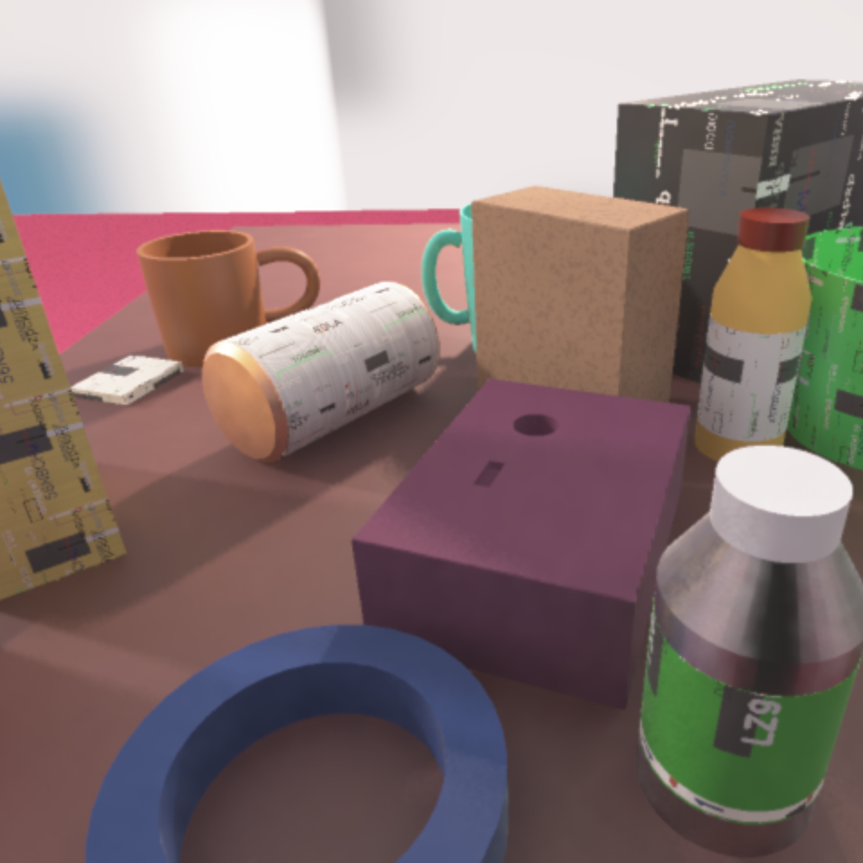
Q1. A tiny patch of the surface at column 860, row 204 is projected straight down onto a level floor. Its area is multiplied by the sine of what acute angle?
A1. approximately 0 deg

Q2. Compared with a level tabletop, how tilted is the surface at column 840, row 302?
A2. approximately 87 deg

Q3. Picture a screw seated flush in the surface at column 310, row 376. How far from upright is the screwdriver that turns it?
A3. approximately 63 deg

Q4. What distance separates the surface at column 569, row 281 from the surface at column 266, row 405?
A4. approximately 15.6cm

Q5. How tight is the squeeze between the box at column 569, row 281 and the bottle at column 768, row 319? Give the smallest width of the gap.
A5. approximately 1.5cm

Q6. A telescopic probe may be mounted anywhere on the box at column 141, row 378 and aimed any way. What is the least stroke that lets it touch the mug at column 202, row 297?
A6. approximately 0.8cm

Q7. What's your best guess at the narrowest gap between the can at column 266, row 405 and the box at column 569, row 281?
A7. approximately 3.4cm

